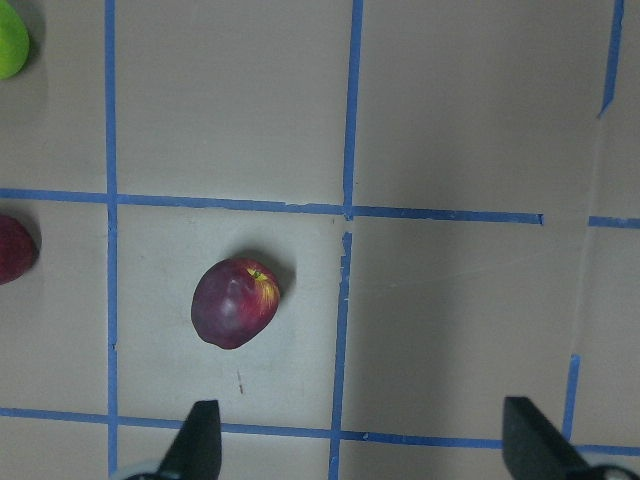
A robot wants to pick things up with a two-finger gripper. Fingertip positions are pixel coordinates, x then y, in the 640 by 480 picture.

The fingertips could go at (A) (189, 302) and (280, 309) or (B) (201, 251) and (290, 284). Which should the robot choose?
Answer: A

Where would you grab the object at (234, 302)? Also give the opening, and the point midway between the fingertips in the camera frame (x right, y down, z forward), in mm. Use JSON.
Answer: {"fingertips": [[198, 270], [269, 333]], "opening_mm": 90, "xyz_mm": [-84, 57, 441]}

